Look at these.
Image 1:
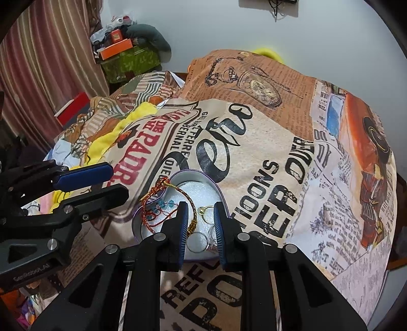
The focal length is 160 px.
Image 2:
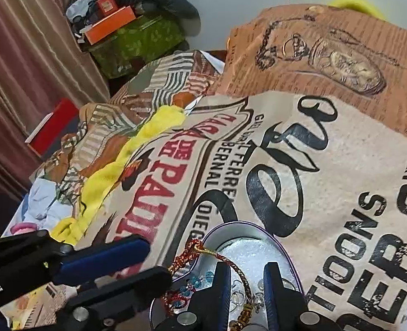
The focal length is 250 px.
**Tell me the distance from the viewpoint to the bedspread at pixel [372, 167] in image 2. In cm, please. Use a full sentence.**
The depth of the bedspread at pixel [372, 167] in image 2 is 18.2 cm.

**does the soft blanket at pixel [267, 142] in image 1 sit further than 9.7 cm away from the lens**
yes

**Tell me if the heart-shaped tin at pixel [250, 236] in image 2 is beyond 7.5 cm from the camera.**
yes

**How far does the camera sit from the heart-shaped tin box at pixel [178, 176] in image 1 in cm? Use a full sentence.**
The depth of the heart-shaped tin box at pixel [178, 176] in image 1 is 17.4 cm.

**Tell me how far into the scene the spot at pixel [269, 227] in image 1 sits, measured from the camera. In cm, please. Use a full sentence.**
From where the picture was taken, the spot at pixel [269, 227] in image 1 is about 16.5 cm away.

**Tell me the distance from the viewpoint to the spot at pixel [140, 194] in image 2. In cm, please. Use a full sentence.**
The image puts the spot at pixel [140, 194] in image 2 at a depth of 22.8 cm.

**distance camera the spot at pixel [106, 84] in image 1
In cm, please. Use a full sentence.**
In camera coordinates, the spot at pixel [106, 84] in image 1 has a depth of 128.4 cm.

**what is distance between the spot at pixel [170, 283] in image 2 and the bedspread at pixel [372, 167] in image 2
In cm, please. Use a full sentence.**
The direct distance between the spot at pixel [170, 283] in image 2 and the bedspread at pixel [372, 167] in image 2 works out to 18.7 cm.

